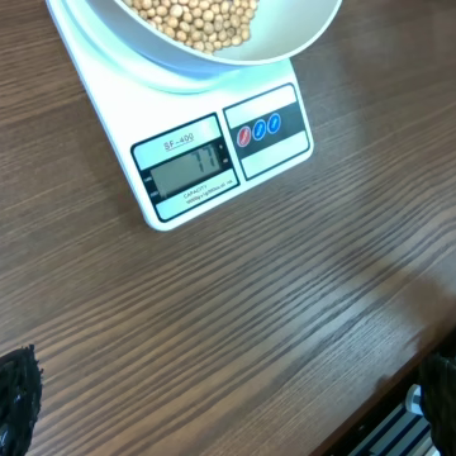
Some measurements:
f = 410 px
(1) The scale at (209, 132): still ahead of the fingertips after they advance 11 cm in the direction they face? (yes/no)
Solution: Yes
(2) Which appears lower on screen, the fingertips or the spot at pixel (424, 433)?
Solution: The spot at pixel (424, 433)
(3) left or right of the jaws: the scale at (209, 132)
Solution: Left
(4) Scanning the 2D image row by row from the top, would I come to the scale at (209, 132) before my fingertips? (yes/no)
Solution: Yes
